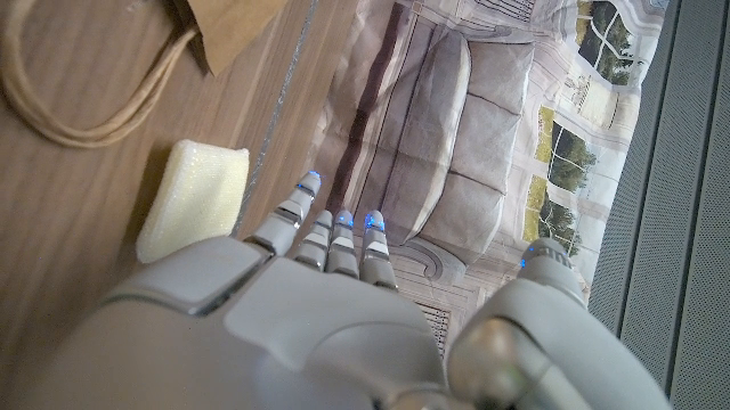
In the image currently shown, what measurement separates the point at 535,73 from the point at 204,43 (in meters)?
0.74

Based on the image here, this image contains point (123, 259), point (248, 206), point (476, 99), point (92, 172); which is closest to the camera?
point (92, 172)

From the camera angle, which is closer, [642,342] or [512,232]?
[512,232]

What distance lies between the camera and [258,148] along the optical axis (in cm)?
30.0

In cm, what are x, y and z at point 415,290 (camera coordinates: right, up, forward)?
(11.1, -17.1, 60.9)

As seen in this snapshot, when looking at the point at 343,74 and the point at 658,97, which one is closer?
the point at 343,74

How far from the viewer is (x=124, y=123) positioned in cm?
12.7

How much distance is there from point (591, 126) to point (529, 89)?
0.25 metres

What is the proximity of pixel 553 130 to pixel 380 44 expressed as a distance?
0.50m

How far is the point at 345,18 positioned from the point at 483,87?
340mm

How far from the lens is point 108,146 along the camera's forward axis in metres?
0.12

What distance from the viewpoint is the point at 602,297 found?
1201 mm

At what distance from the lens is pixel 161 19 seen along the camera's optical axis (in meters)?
0.13

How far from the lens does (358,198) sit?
1.800ft

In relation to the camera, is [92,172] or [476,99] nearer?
[92,172]

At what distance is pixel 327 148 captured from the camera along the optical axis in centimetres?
57.6

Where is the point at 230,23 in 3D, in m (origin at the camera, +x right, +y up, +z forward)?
(-0.087, 0.110, 0.159)

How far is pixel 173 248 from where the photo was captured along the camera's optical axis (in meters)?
0.17

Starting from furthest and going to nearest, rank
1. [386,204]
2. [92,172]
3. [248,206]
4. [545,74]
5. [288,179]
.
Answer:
[545,74], [386,204], [288,179], [248,206], [92,172]

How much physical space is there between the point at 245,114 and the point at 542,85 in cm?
71.4

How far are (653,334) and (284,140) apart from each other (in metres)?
1.61

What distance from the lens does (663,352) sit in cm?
103.7

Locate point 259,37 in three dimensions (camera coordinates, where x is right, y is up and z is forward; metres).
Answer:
(-0.098, 0.147, 0.227)
